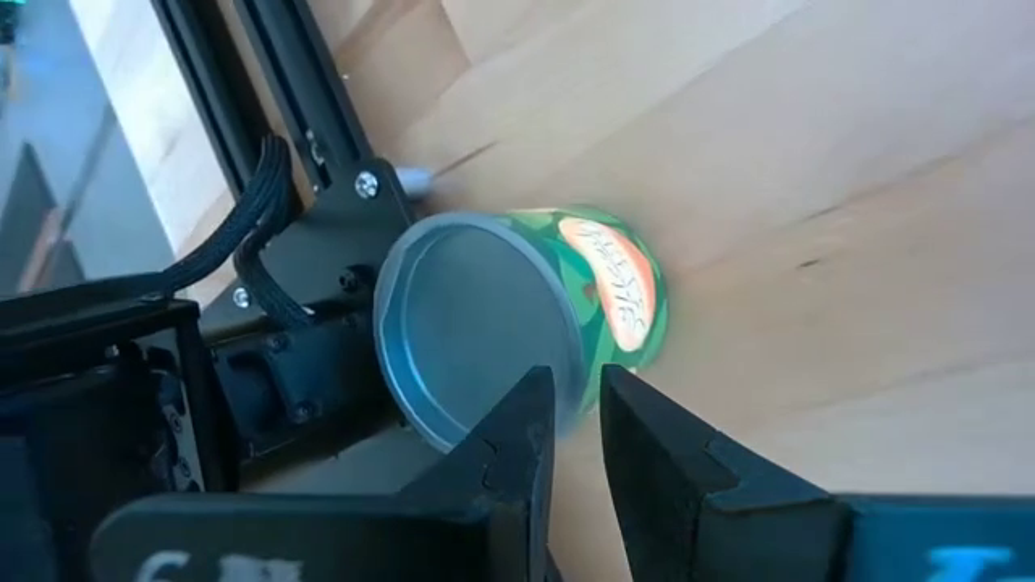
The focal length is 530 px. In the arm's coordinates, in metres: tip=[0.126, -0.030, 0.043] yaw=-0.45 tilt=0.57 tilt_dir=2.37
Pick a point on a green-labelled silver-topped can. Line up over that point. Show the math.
Green-labelled silver-topped can: pixel (519, 290)
Where the gripper would land: (632, 345)
Offset right in the picture ≈ -0.024 m
Offset up in the picture ≈ 0.015 m
Picture right, in the arm's axes = (cos(yaw), sin(yaw)) = (cos(-0.45), sin(-0.45)) = (0.900, -0.435)
Picture up, in the arm's axes = (-sin(yaw), cos(yaw)) = (0.435, 0.900)
Move = offset right * picture right + offset up * picture up = -0.024 * (0.900, -0.435) + 0.015 * (0.435, 0.900) = (-0.015, 0.024) m
Target = tip + move = (0.126, -0.030) + (-0.015, 0.024) = (0.111, -0.006) m
Length of the move = sqrt((-0.015)^2 + 0.024^2) = 0.028 m
Lined up before moving (within 0.02 m)? 0.028 >= 0.02, so no
